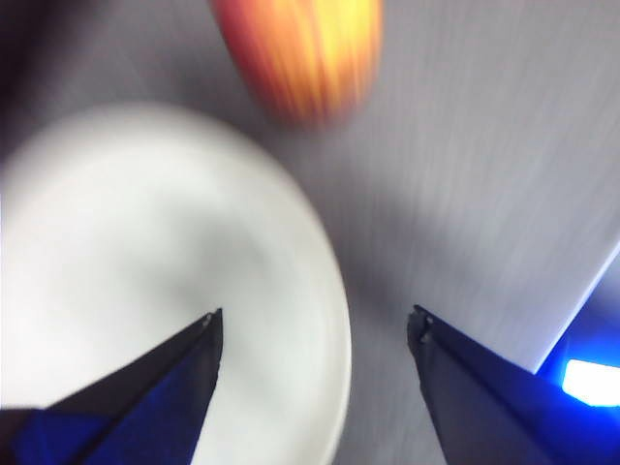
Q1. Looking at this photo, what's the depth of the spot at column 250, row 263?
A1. ~221 mm

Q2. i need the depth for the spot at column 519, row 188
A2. ~202 mm

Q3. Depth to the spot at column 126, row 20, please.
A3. ~265 mm

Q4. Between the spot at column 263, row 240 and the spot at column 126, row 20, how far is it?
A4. ~164 mm

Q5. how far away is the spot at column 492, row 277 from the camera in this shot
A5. ~200 mm

